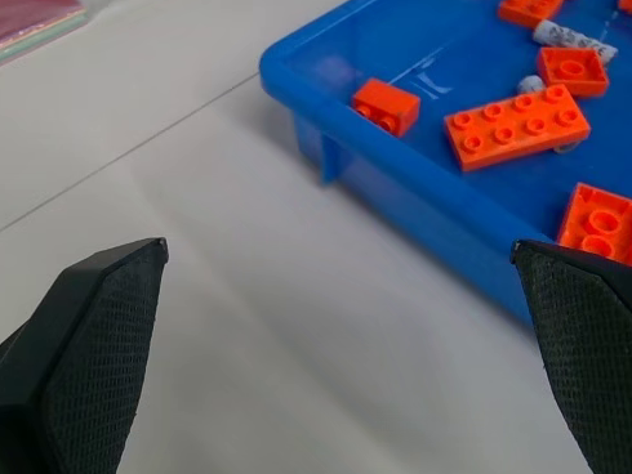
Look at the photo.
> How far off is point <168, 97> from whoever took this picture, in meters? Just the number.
0.291
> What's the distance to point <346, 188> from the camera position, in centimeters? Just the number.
24.7
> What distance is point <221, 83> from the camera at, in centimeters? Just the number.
29.6
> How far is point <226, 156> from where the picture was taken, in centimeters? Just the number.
26.3
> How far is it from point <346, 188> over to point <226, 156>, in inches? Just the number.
2.6
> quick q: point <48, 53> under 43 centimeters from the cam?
Yes
